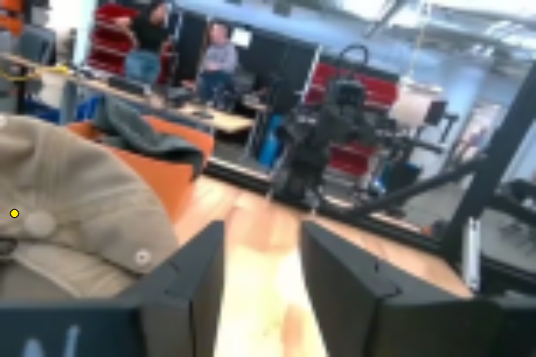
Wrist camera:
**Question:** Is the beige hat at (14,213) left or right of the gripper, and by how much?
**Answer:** 0.13 m to the left.

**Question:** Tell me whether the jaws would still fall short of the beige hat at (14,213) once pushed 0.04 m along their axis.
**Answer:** Yes.

